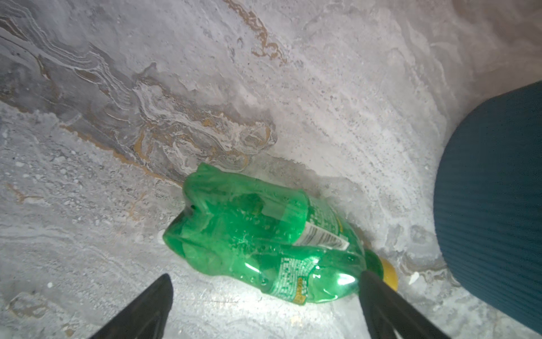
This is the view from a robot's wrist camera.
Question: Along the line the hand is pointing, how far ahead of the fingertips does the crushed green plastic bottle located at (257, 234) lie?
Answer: Approximately 1.5 cm.

